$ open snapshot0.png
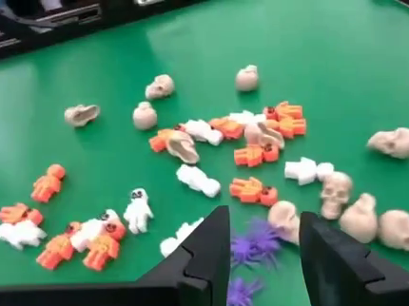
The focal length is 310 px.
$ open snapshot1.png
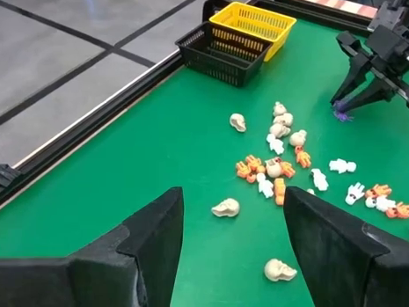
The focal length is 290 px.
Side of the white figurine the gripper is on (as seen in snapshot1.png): left
